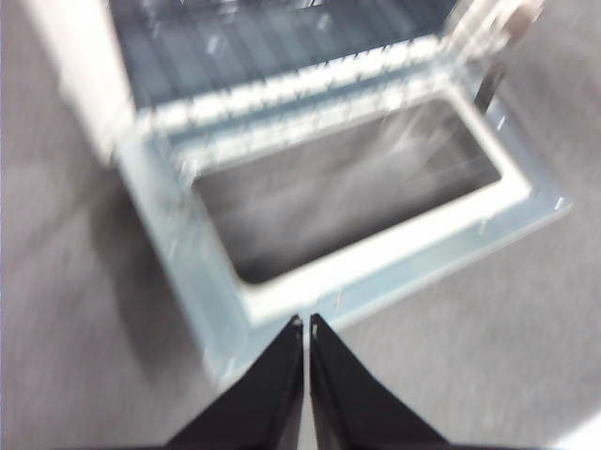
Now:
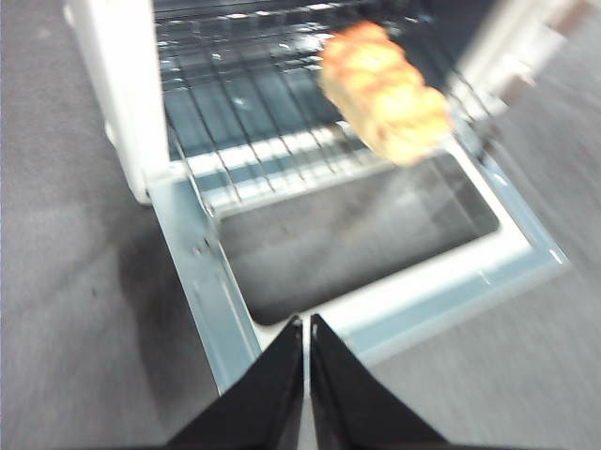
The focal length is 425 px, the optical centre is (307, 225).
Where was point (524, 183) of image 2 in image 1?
[527, 124]
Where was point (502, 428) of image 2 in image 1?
[500, 379]
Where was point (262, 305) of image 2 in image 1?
[248, 262]
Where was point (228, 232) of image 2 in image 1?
[208, 187]
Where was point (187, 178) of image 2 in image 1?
[157, 131]
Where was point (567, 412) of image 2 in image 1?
[566, 361]
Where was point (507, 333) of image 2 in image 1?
[506, 283]
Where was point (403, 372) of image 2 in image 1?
[397, 326]
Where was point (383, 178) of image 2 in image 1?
[375, 125]
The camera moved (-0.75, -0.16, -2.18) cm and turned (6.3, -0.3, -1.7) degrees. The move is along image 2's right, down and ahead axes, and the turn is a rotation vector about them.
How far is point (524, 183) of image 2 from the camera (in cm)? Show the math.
Same point in image 1: (527, 124)
Lens distortion: small
Without the rotation = (527, 124) rotated by (-6.3, 0.3, 1.7) degrees = (528, 179)
Parallax in x = 528 - 524 = 4 px, too small to triangulate
Estimated depth: about 44.4 cm
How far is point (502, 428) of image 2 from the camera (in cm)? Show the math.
Same point in image 1: (500, 379)
Lens distortion: small
Without the rotation = (500, 379) rotated by (-6.3, 0.3, 1.7) degrees = (507, 441)
Parallax in y = 441 - 428 = 13 px
Pixels from centre = 441 - 225 = 216 px
Depth = (focal length * move down - pixels from centre * move ahead) / parallax = (425 * (-0.16) - 216 * (-2.18)) / 13 = (-68 - (-470.88)) / 13 = 402.88 / 13 = 31.0 cm
